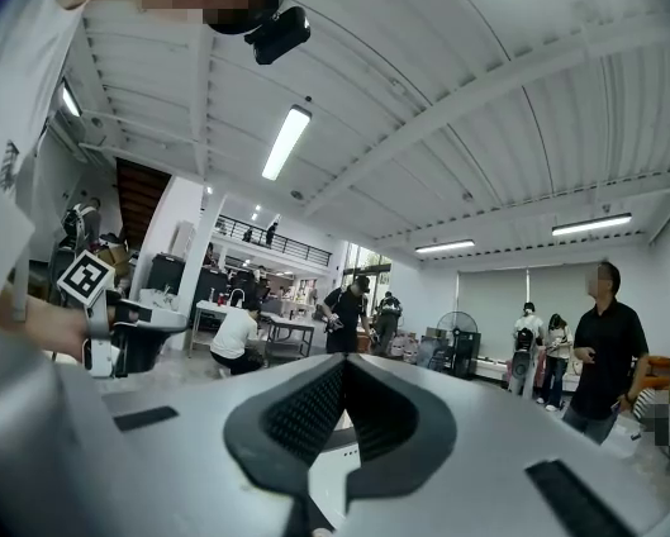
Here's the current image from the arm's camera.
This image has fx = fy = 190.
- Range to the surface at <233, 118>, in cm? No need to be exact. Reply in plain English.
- The distance from the camera to the surface at <233, 118> is 172 cm.
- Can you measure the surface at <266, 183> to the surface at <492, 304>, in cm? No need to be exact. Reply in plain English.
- Between the surface at <266, 183> and the surface at <492, 304>, the distance is 526 cm.
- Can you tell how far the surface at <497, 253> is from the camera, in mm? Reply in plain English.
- The z-distance from the camera to the surface at <497, 253> is 3457 mm.
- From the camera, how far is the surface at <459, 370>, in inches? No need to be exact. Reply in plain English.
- The surface at <459, 370> sits 130 in from the camera.
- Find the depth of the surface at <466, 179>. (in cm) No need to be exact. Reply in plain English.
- Measured from the camera, the surface at <466, 179> is 189 cm away.
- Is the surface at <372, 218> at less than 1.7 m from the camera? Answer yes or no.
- No.
